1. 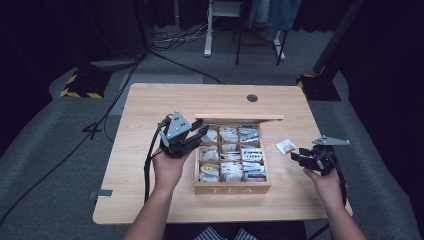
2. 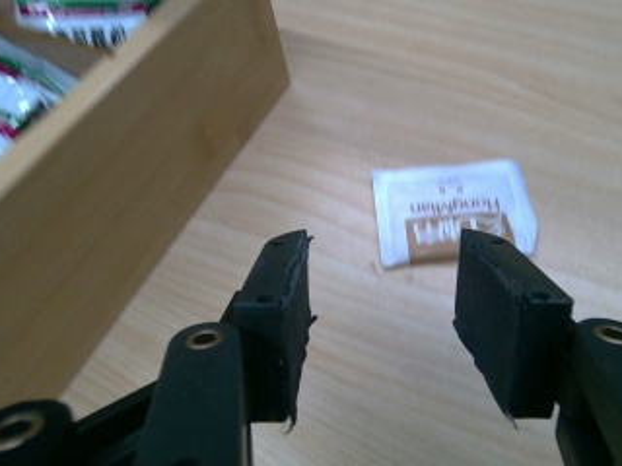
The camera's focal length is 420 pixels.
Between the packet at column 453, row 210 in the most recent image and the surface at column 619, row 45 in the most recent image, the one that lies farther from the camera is the surface at column 619, row 45 in the most recent image.
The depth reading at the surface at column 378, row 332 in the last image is 16.5 cm.
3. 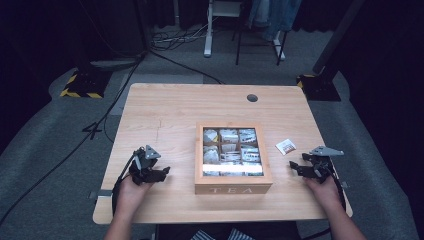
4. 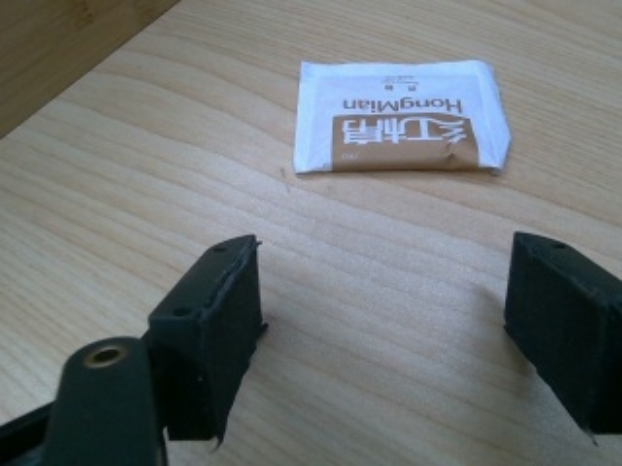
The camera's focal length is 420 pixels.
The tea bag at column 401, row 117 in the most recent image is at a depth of 13.1 cm.
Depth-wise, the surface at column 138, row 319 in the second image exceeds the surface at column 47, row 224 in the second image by 4.3 cm.
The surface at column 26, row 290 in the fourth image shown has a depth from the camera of 11.9 cm.
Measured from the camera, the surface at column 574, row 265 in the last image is 7.0 cm away.
